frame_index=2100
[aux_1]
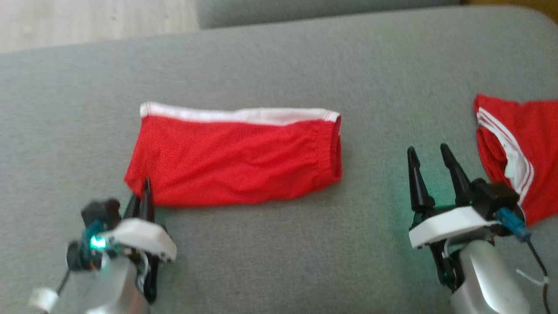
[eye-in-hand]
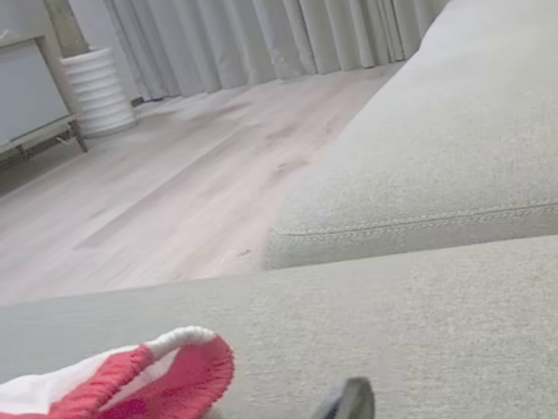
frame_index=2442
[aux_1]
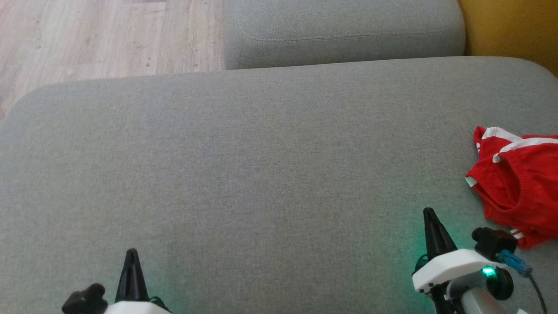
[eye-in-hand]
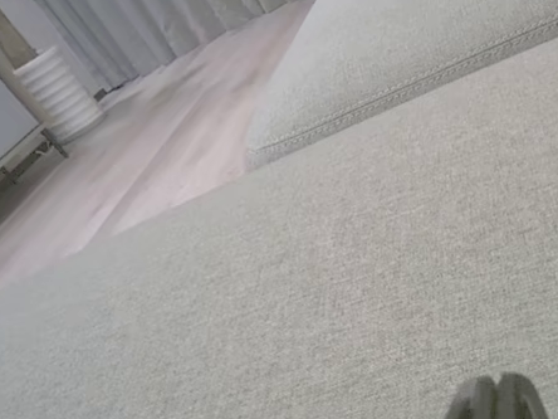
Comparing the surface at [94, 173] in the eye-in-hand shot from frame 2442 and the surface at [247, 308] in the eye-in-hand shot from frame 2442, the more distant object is the surface at [94, 173] in the eye-in-hand shot from frame 2442.
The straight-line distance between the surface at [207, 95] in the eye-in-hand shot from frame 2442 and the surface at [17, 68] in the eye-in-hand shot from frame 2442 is 3.7 ft.
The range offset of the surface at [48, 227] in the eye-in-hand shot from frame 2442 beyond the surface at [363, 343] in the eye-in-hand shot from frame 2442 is 7.2 ft.
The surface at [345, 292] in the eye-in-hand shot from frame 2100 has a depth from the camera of 1.2 ft.
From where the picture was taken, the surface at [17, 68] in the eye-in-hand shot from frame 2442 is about 11.5 ft away.
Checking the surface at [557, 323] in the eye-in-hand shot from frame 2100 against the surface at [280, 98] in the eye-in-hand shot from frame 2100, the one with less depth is the surface at [557, 323] in the eye-in-hand shot from frame 2100.
